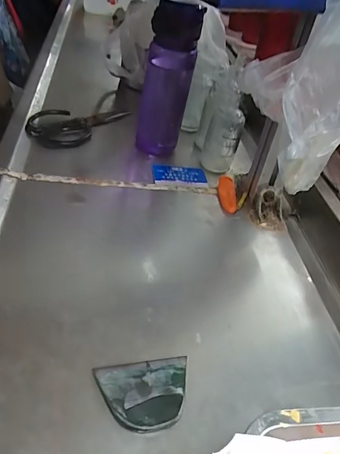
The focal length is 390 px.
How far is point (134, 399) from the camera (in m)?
0.329
